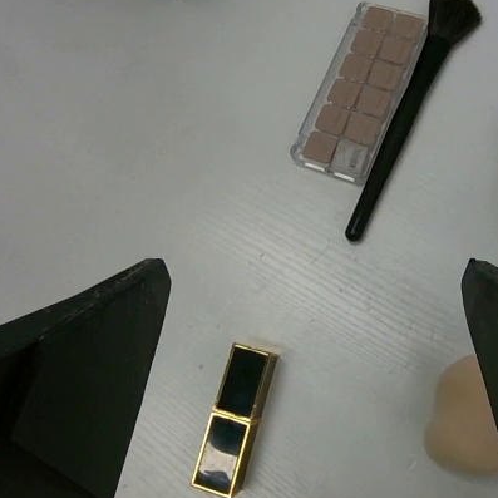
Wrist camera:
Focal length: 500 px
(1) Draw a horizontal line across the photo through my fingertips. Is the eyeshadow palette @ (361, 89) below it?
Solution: no
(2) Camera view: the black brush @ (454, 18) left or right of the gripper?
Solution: right
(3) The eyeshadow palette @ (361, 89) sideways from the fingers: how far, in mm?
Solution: right: 32 millimeters
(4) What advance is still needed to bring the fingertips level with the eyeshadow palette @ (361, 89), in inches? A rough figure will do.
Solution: 7 inches
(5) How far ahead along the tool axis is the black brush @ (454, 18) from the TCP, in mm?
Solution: 231 millimeters
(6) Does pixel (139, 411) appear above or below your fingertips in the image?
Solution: below
